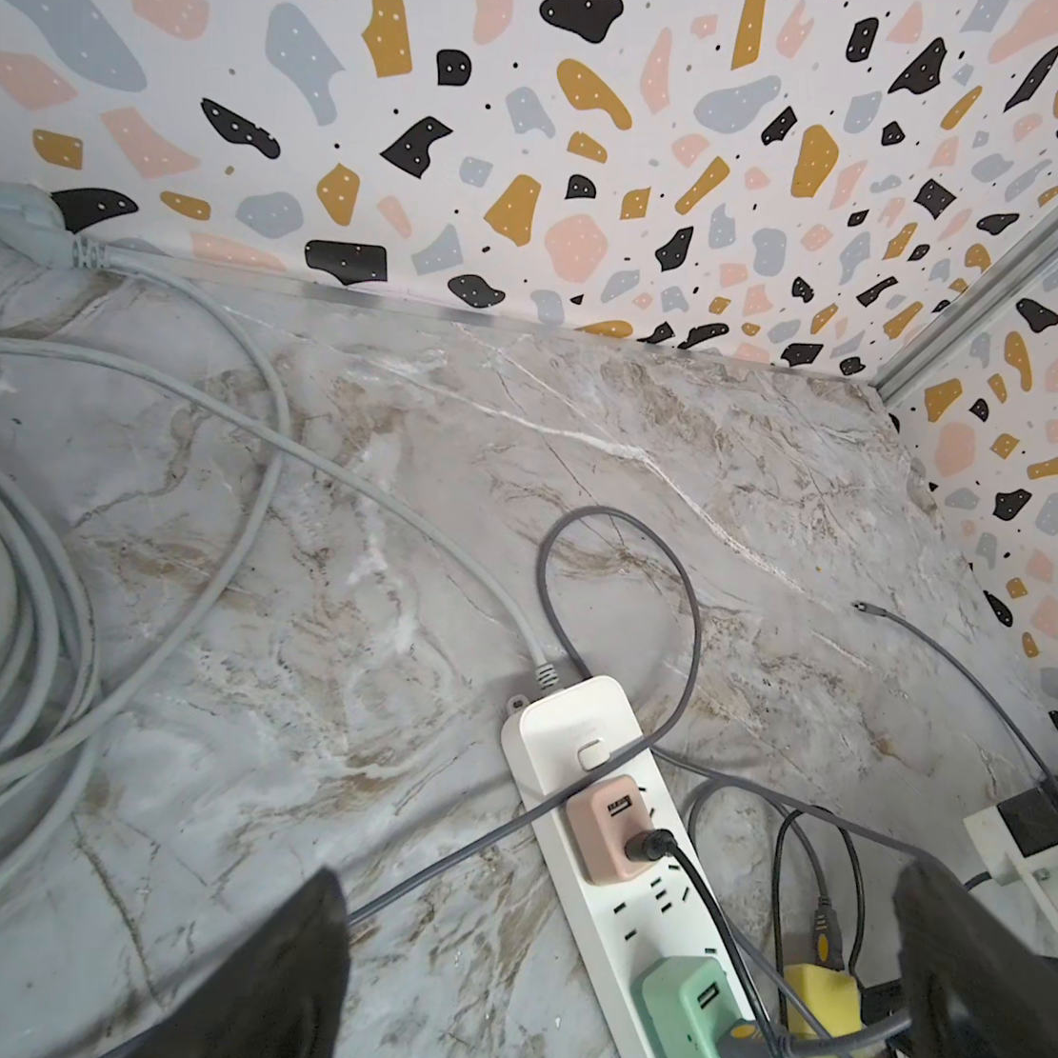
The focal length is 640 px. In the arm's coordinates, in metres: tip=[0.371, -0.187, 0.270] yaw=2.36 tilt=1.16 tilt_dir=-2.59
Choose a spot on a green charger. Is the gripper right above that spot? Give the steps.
Green charger: pixel (678, 991)
Spot straight below the gripper: (332, 993)
Offset right in the image ≈ 0.134 m
Offset up in the image ≈ 0.001 m
Image right, in the arm's axes = (cos(yaw), sin(yaw)) = (cos(2.36), sin(2.36)) = (-0.710, 0.704)
Image up, in the arm's axes = (-sin(yaw), cos(yaw)) = (-0.704, -0.710)
Move = offset right * image right + offset up * image up = 0.134 * (-0.710, 0.704) + 0.001 * (-0.704, -0.710) = (-0.096, 0.094) m
New position = tip + move = (0.371, -0.187) + (-0.096, 0.094) = (0.275, -0.093) m
Distance to move = sqrt((-0.096)^2 + 0.094^2) = 0.134 m
Lined up (within 0.02 m)? 0.134 >= 0.02, so no
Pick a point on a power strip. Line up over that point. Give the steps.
Power strip: pixel (641, 920)
Spot straight below the gripper: (332, 993)
Offset right in the image ≈ 0.138 m
Offset up in the image ≈ 0.031 m
Image right, in the arm's axes = (cos(yaw), sin(yaw)) = (cos(2.36), sin(2.36)) = (-0.710, 0.704)
Image up, in the arm's axes = (-sin(yaw), cos(yaw)) = (-0.704, -0.710)
Move = offset right * image right + offset up * image up = 0.138 * (-0.710, 0.704) + 0.031 * (-0.704, -0.710) = (-0.120, 0.075) m
New position = tip + move = (0.371, -0.187) + (-0.120, 0.075) = (0.251, -0.112) m
Distance to move = sqrt((-0.120)^2 + 0.075^2) = 0.142 m
Lined up before the move (within 0.02 m)? 0.142 >= 0.02, so no
